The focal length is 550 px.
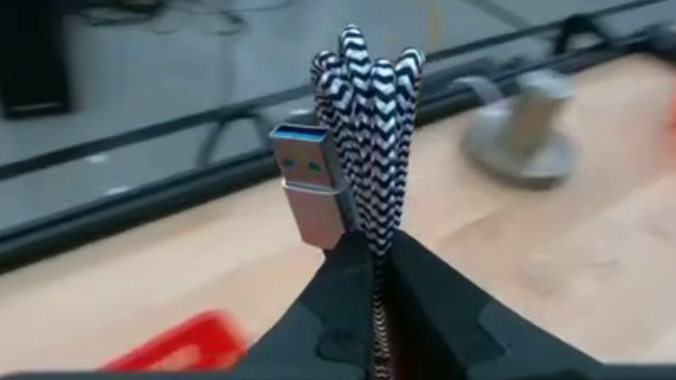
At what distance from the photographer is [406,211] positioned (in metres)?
0.428

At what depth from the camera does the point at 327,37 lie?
2.457 m

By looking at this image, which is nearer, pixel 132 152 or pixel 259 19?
pixel 132 152

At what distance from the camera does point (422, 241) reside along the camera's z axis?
1.336 feet

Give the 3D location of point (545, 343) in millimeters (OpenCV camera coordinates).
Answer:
(24, 18, 65)

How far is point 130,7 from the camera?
94.55 inches

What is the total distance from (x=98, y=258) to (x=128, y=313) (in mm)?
50

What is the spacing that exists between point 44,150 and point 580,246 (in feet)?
5.386

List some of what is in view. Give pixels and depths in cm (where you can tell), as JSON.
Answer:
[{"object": "black-and-white braided cable", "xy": [369, 133]}, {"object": "silver USB plug", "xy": [313, 182], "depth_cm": 10.7}]

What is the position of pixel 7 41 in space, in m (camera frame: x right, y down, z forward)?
(-0.999, -0.449, 1.575)

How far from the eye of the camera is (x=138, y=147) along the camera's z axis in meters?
1.713

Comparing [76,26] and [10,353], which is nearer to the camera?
[10,353]

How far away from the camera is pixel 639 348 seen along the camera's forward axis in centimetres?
36.6

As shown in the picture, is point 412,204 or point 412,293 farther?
point 412,204

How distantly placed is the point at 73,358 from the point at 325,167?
0.860ft

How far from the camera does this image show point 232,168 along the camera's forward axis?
40.8cm

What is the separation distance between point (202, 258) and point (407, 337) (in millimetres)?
301

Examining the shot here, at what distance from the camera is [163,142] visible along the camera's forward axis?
5.721 feet
